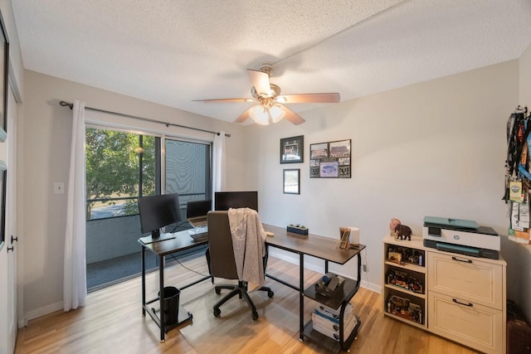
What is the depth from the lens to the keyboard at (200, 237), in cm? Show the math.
Edge pixels: (191, 237), (208, 234)
Physical size across the view ≈ 18.2 cm
Size in the image = √((208 − 191)² + (237 − 234)²) = 17 px
Focal length ≈ 210 px
Depth = focal length × physical size ÷ size in the image = 210 × 18.2 ÷ 17 = 224.8 cm
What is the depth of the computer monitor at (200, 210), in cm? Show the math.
Edge pixels: (186, 210), (211, 207)
Physical size across the view ≈ 33.2 cm
Size in the image = √((211 − 186)² + (210 − 207)²) = 25 px
Depth = focal length × physical size ÷ size in the image = 210 × 33.2 ÷ 25 = 278.9 cm
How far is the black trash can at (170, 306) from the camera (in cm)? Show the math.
Edge pixels: (171, 285), (171, 326)
Physical size across the view ≈ 38.1 cm
Size in the image = 326 − 285 = 41 px
Depth = focal length × physical size ÷ size in the image = 210 × 38.1 ÷ 41 = 195.1 cm
